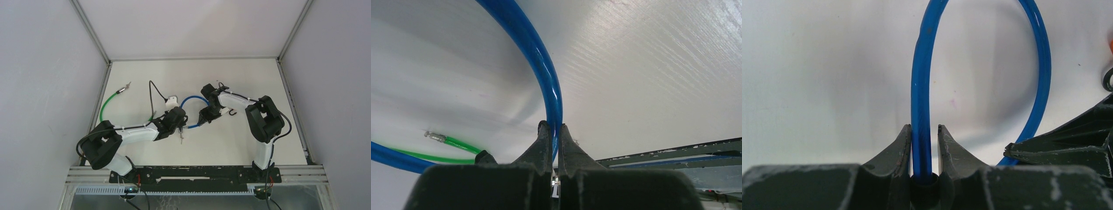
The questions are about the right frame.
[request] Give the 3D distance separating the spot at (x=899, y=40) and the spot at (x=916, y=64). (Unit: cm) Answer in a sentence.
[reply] In the real scene, the spot at (x=899, y=40) and the spot at (x=916, y=64) are separated by 7.0 cm, point to point.
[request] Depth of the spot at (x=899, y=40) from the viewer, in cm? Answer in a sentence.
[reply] In camera coordinates, the spot at (x=899, y=40) has a depth of 19.0 cm.
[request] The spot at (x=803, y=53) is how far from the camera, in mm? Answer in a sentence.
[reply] From the lens, the spot at (x=803, y=53) is about 167 mm away.
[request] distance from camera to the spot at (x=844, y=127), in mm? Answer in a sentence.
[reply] The distance between the lens and the spot at (x=844, y=127) is 175 mm.
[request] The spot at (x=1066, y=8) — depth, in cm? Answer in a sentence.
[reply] The spot at (x=1066, y=8) has a depth from the camera of 24.9 cm.
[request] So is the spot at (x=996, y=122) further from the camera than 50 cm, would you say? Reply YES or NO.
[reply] NO
